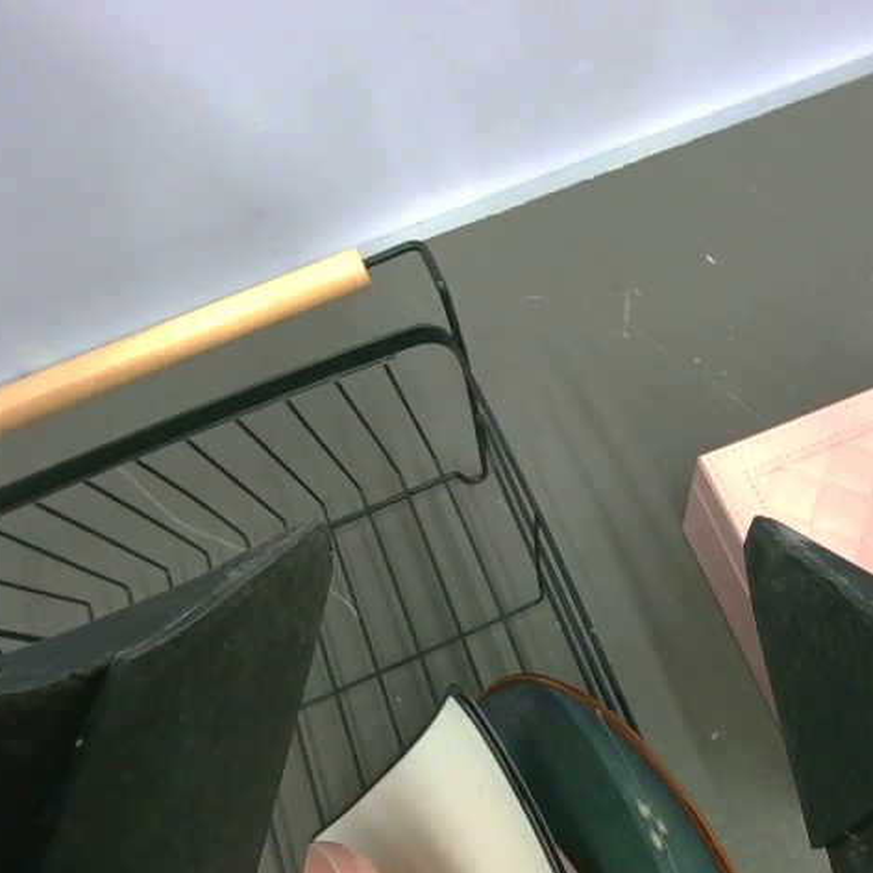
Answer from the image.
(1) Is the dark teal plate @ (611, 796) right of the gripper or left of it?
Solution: Easy: right.
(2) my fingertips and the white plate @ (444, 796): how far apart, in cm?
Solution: It's 16.7 cm.
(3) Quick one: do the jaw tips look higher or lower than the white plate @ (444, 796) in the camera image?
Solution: The jaw tips are higher in the camera image.
